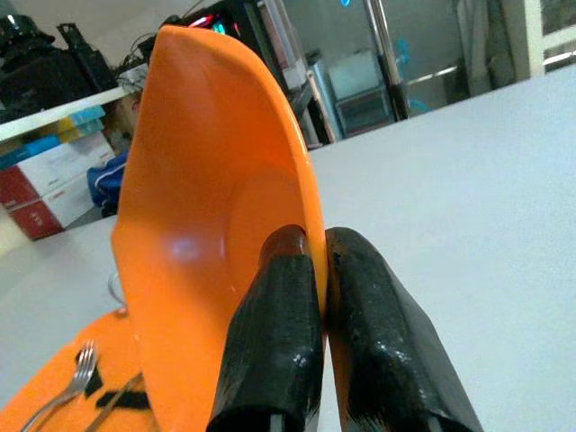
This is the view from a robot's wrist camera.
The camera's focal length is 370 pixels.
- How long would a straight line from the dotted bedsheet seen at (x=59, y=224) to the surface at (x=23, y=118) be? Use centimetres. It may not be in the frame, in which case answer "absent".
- absent
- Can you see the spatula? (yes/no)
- no
